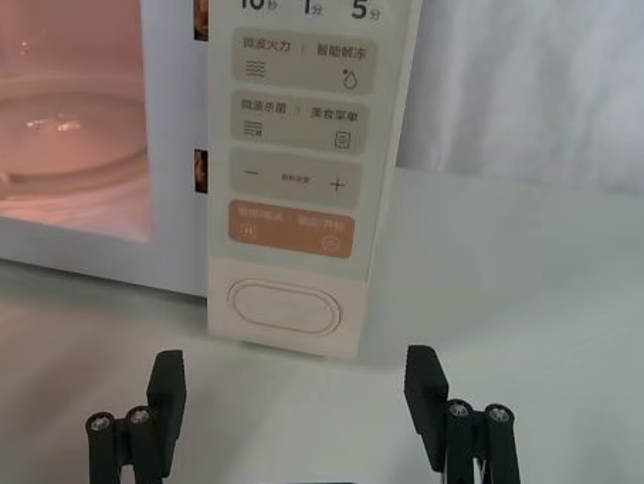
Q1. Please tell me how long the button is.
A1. 2.2 in

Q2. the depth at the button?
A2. 11.1 in

